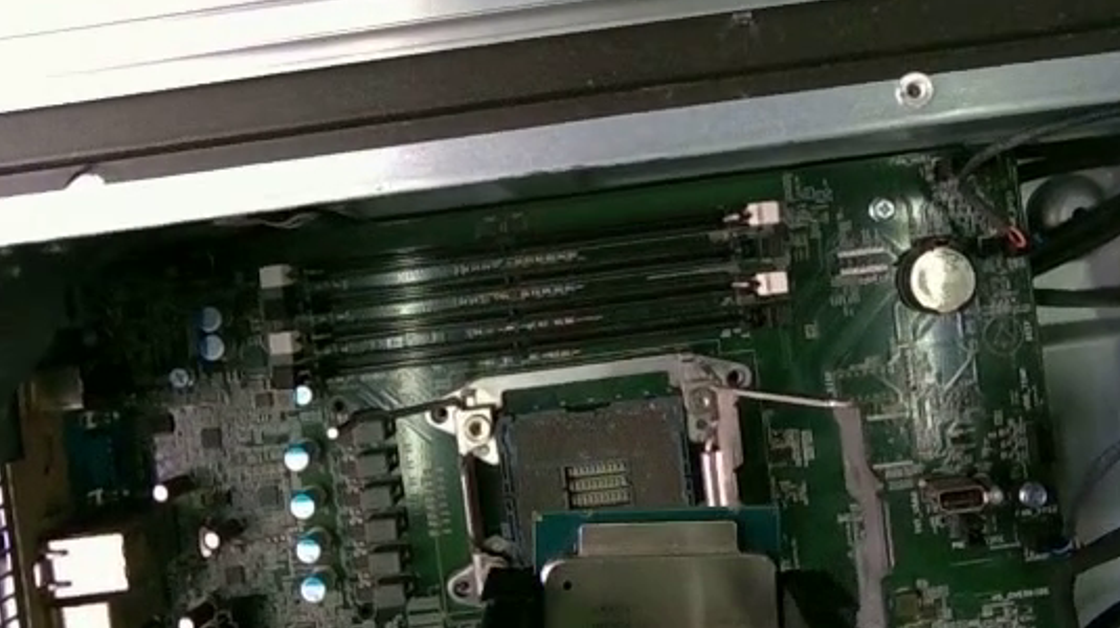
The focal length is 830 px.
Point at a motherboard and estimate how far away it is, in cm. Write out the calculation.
Location: (354, 405)
Edge pixels: (138, 504), (1048, 416)
Span in pixels = √((1048 - 138)² + (504 - 416)²) = 914 px
Physical span ≈ 28.8 cm
Depth = focal length · physical span / span in pixels = 830 · 28.8 / 914 = 26.2 cm
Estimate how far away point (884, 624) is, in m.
0.258
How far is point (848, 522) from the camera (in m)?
0.259
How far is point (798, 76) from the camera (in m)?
0.113
